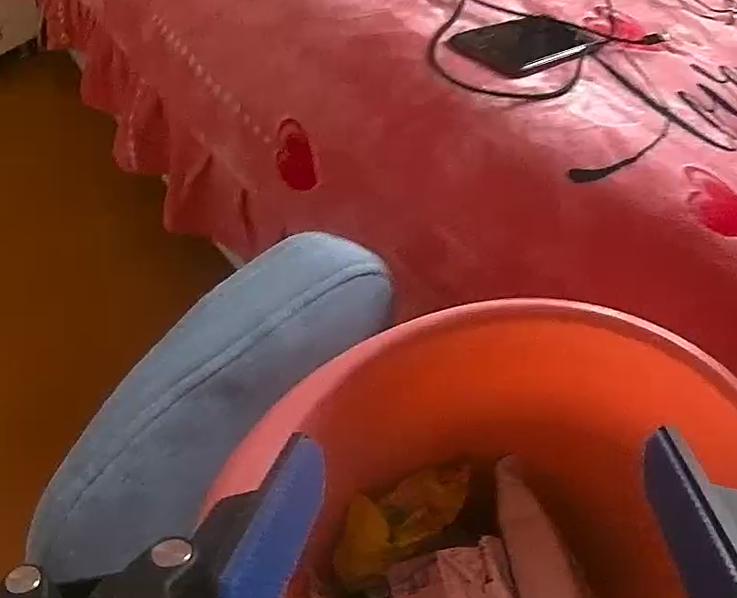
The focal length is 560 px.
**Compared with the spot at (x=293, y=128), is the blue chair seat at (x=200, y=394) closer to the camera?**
yes

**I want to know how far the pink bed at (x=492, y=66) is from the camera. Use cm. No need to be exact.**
approximately 35 cm

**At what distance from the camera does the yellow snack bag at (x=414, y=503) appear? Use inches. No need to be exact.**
approximately 11 in

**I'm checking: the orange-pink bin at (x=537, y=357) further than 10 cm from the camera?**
yes

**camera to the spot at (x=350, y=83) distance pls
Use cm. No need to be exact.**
approximately 37 cm

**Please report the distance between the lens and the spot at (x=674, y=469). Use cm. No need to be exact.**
approximately 9 cm

